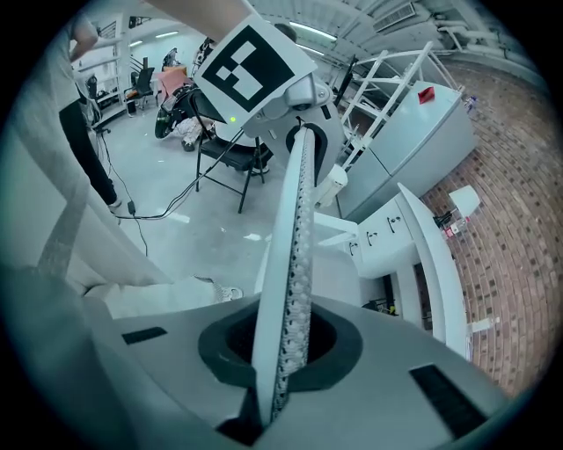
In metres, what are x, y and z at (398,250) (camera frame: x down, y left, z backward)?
(0.140, -0.641, -0.605)

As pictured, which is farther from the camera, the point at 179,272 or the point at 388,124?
the point at 388,124

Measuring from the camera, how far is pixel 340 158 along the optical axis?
1.60 metres

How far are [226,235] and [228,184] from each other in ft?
1.69

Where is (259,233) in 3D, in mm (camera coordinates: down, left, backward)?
(54, 188, -982)

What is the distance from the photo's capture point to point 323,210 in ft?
4.45

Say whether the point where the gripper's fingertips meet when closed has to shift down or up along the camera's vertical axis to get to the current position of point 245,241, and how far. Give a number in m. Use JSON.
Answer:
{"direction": "down", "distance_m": 0.055}

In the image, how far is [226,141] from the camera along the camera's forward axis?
2.440 ft

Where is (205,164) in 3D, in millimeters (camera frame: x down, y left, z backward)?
(-621, 795, -1154)

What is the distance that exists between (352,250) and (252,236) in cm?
77.5

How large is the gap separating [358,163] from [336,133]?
144.0 centimetres

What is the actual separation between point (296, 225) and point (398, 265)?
116.7cm

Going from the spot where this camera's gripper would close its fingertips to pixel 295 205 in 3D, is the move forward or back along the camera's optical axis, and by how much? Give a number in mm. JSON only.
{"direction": "back", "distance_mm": 35}

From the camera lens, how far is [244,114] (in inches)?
3.66

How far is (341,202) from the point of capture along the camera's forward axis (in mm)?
1423

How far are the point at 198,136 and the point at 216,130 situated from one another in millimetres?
787

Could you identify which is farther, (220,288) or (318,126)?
(220,288)

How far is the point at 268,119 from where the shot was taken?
0.12 metres

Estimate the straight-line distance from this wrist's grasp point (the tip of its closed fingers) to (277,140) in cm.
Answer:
15.8

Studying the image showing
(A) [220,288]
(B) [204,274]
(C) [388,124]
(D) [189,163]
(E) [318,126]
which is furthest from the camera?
(D) [189,163]

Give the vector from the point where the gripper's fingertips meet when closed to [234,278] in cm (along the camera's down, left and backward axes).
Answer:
(27.4, 30.4, -66.4)

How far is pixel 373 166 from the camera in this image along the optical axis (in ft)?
3.31

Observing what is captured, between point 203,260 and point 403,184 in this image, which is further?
point 403,184

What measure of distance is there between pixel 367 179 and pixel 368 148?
1.192ft

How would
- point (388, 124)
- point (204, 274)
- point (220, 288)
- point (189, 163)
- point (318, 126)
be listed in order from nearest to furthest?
point (318, 126) → point (220, 288) → point (204, 274) → point (388, 124) → point (189, 163)

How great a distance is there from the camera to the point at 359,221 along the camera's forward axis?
4.409ft

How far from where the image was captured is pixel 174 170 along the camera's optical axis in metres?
1.00
